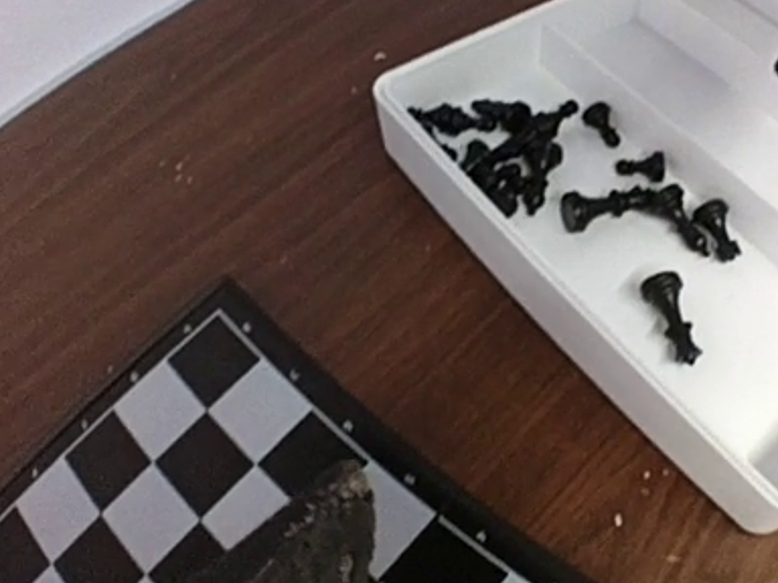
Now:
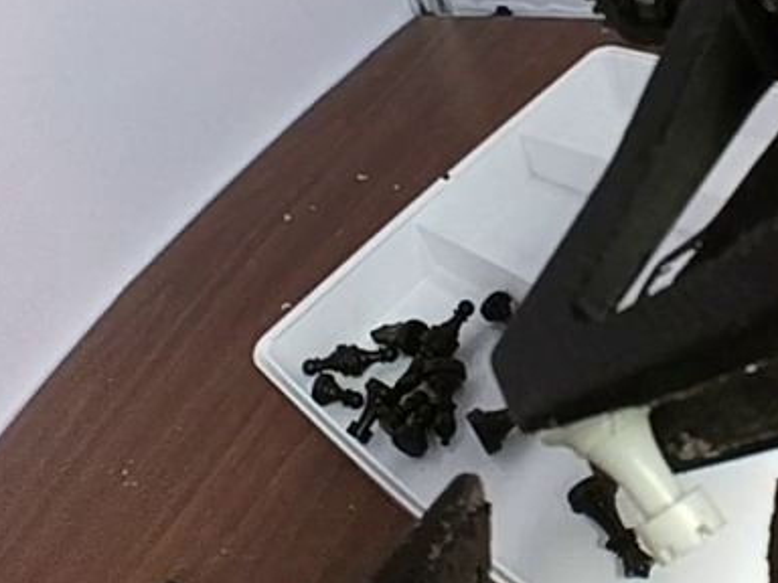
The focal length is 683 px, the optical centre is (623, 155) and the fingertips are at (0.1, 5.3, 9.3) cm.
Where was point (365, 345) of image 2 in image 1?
[468, 111]
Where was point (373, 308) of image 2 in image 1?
[480, 82]
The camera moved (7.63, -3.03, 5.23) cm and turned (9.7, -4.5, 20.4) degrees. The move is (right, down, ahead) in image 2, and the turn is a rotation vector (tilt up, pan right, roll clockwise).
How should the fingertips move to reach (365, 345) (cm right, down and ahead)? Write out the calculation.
Match in image 1: (468, 111)
Lens distortion: too large to triangulate
Depth ≈ 31.1 cm
Right of the camera ≈ -12.7 cm
Down from the camera ≈ 9.3 cm
From the fingertips = (right, down, depth) - fingertips = (-12.7, 9.3, 31.1) - (0.1, 5.3, 9.3) = (-12.8, 4.0, 21.8) cm
Between the fingers? no
